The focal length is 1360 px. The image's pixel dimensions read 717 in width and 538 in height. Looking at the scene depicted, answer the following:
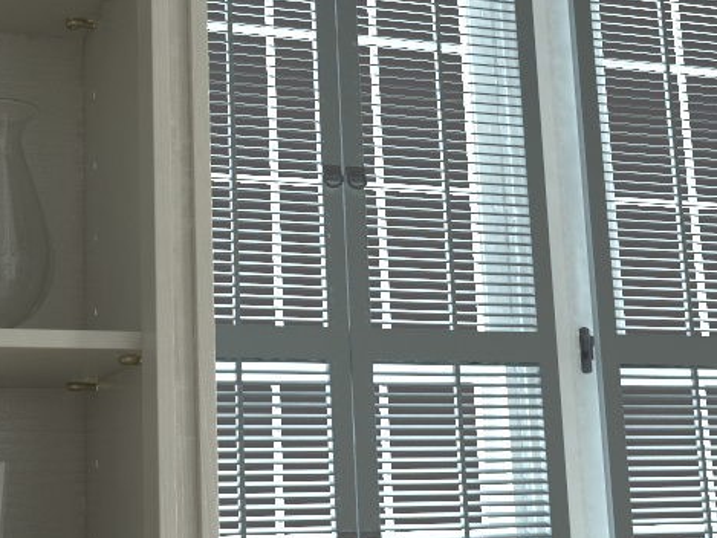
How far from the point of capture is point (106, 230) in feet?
4.63

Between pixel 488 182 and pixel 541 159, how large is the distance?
0.13 meters

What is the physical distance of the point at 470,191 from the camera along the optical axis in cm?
266

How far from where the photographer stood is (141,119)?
1199 millimetres

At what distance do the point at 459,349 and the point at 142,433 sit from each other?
4.82 feet

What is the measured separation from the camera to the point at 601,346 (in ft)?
8.87

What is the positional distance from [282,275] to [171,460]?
4.45 ft

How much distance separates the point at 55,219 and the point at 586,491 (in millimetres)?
1506

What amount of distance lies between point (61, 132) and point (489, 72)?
144 cm

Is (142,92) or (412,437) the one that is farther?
(412,437)

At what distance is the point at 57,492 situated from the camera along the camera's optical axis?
144 centimetres

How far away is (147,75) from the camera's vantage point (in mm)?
1184

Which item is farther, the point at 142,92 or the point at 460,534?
the point at 460,534

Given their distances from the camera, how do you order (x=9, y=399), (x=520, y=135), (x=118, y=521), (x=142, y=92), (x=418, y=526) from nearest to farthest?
1. (x=142, y=92)
2. (x=118, y=521)
3. (x=9, y=399)
4. (x=418, y=526)
5. (x=520, y=135)

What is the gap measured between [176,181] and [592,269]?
1.68 m

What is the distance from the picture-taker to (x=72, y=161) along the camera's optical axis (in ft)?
4.99

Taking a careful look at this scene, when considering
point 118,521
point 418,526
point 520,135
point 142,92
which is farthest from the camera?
point 520,135

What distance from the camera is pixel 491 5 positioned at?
2850 millimetres

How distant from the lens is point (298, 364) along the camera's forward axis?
2550mm

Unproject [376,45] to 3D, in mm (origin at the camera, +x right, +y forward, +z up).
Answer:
(34, 2629, 431)

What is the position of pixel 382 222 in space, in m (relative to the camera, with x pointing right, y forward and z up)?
(0.05, 2.65, 0.09)

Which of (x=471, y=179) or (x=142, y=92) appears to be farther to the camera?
(x=471, y=179)

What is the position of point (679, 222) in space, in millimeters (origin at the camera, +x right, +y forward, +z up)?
(646, 2838, 95)
